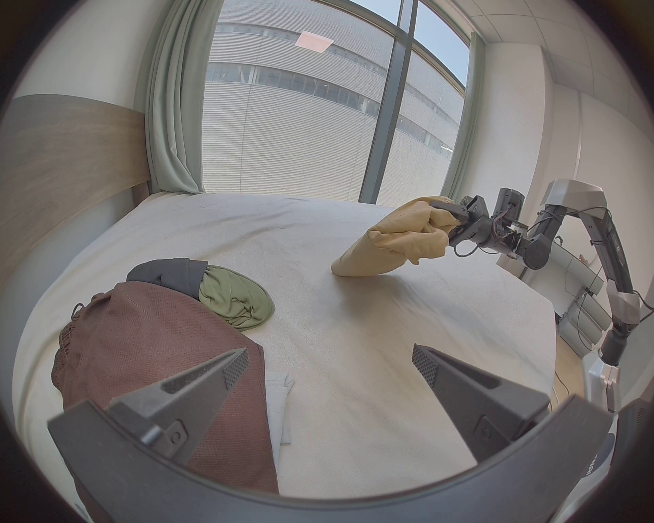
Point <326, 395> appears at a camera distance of 0.188 metres.
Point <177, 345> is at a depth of 0.153 metres.
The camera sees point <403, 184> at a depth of 1.525 metres.
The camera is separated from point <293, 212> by 0.775 metres.
